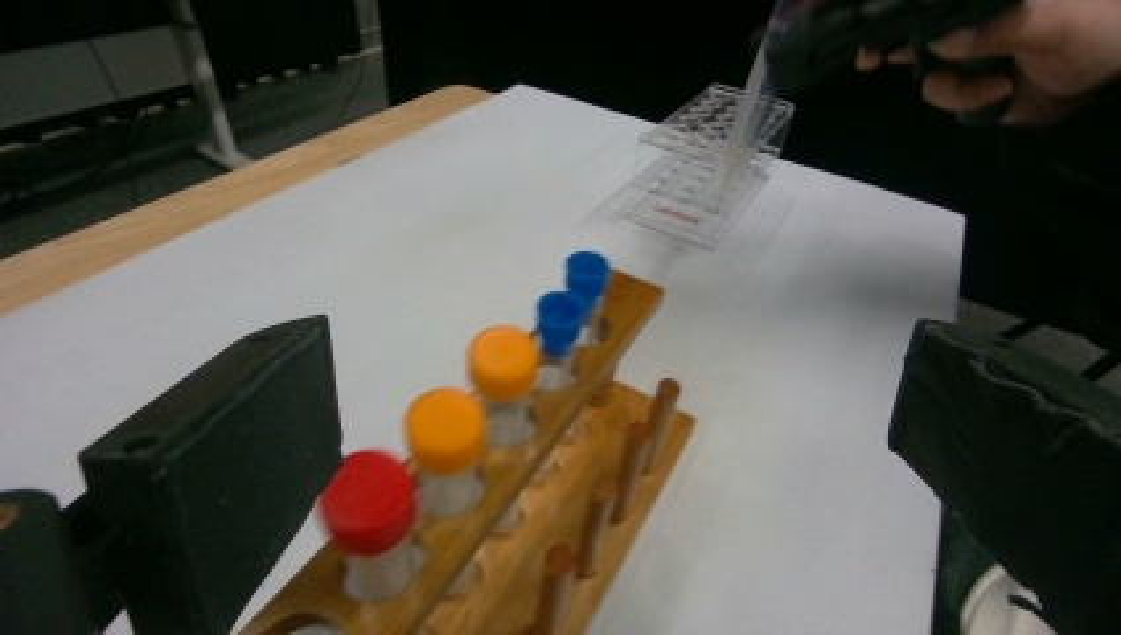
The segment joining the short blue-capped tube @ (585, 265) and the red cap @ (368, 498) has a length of 0.12 m.
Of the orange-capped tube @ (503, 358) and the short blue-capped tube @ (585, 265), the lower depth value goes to the orange-capped tube.
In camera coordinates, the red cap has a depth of 0.12 m.
